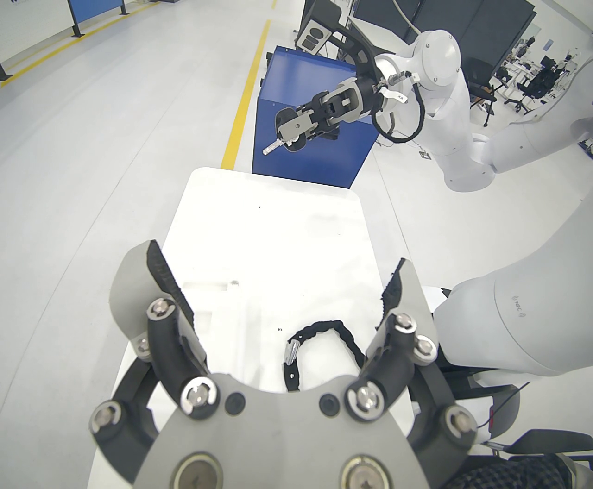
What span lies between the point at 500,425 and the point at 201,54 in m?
4.18

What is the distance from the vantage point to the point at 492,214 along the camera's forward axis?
6.707ft

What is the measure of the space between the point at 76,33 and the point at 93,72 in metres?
1.51

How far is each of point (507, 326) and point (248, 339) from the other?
49.7cm

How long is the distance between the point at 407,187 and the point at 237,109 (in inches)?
71.42

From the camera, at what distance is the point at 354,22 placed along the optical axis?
242.6 cm

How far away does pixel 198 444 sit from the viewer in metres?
0.05

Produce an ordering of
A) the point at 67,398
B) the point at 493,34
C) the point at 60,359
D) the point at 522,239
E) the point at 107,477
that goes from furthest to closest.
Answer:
the point at 493,34, the point at 522,239, the point at 60,359, the point at 67,398, the point at 107,477

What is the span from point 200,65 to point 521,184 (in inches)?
166.71

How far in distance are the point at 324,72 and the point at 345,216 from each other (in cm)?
71.2

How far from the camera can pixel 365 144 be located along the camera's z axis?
745mm

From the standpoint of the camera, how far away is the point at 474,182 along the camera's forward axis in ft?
1.41

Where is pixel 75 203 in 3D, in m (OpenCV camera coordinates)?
(-1.241, -0.271, 1.255)

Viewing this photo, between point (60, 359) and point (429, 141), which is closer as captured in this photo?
point (429, 141)

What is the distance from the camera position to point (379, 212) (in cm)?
176.3

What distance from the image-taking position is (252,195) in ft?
2.38

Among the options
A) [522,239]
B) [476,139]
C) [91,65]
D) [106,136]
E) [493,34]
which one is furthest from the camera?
[493,34]

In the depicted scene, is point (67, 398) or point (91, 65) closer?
point (67, 398)

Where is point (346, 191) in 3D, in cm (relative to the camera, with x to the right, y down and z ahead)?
(23.6, -21.2, 82.7)

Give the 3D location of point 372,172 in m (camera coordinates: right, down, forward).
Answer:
(0.830, -0.711, 2.053)

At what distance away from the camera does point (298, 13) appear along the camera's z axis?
4575 mm

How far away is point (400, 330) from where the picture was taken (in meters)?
0.08

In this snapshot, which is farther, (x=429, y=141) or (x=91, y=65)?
(x=91, y=65)
